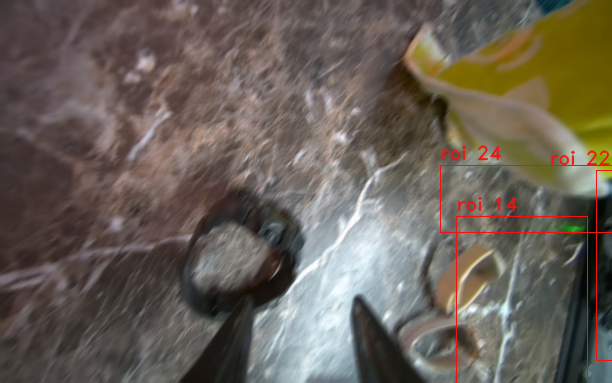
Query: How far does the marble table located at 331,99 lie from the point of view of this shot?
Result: ~20.4cm
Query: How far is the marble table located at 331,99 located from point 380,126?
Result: ~5.8cm
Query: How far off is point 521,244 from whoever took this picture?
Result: ~26.7cm
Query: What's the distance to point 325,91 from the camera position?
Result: ~20.4cm
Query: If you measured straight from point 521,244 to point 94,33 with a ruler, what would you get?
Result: ~46.8cm
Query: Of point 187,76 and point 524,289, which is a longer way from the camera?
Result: point 524,289
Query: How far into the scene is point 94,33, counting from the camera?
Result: ~15.1cm
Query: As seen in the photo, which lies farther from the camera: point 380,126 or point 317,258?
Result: point 380,126
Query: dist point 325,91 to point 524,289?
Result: ~32.5cm
